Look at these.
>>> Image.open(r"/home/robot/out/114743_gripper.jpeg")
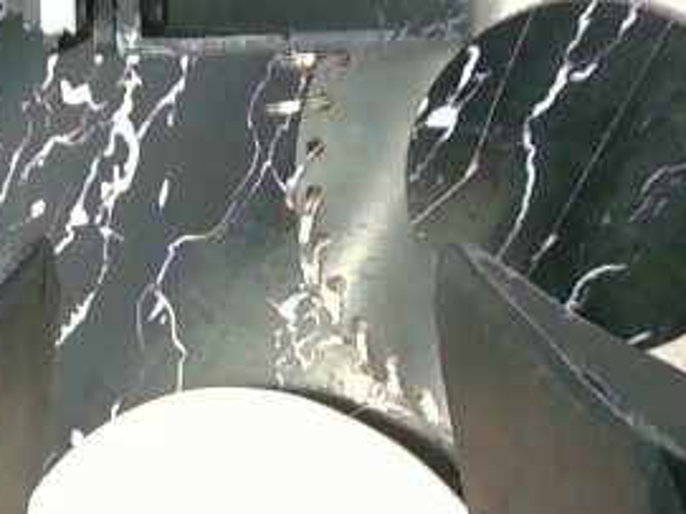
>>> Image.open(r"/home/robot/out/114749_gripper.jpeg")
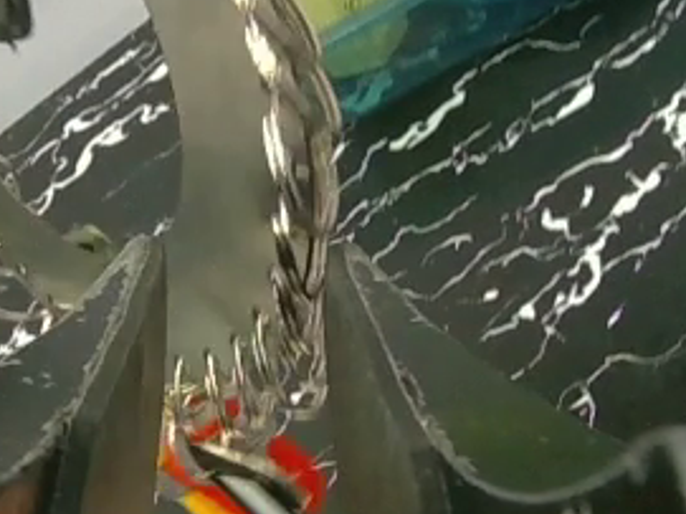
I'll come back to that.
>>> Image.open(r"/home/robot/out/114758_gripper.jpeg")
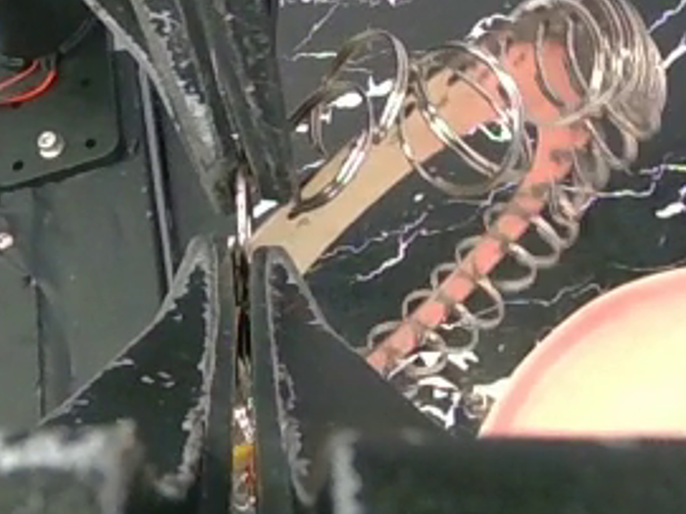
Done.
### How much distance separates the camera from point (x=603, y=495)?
3.5 centimeters

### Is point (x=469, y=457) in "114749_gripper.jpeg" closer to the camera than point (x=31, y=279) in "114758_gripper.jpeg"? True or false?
True

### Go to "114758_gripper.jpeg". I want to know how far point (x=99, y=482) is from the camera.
3.9 centimeters

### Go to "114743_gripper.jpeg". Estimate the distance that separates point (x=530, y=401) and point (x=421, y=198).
22.6 centimeters

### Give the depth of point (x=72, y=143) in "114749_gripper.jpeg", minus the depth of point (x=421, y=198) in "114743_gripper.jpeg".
38.3 centimeters

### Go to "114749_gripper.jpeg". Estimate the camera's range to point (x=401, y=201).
54.1 centimeters

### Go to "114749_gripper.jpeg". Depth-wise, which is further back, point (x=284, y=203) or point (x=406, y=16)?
Point (x=406, y=16)

